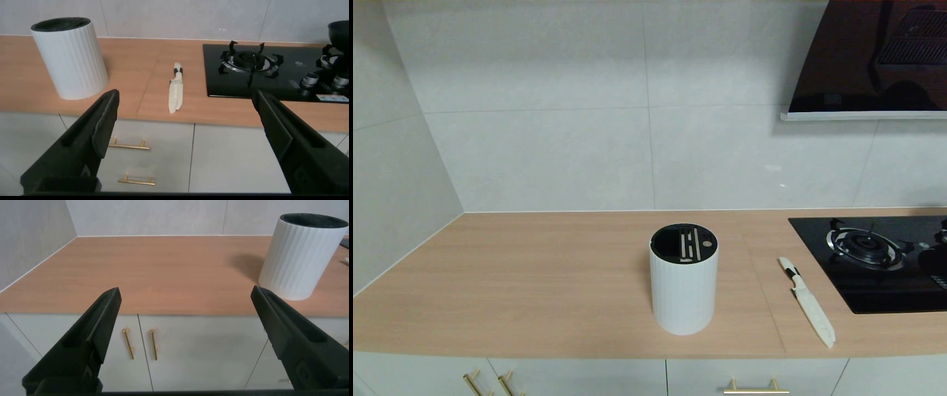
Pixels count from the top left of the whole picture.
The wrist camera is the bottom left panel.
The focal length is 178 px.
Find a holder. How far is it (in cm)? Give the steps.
Pixel: (300, 254)
Endpoints: (272, 236), (326, 266)
Size in pixels = √((326 − 272)² + (266 − 236)²) = 62 px
Real size ≈ 14.8 cm
Depth = focal length × real size / size in pixels = 178 × 14.8 / 62 = 42.5 cm
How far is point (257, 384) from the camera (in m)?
0.783
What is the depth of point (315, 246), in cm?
39.9
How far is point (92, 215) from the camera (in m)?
0.900
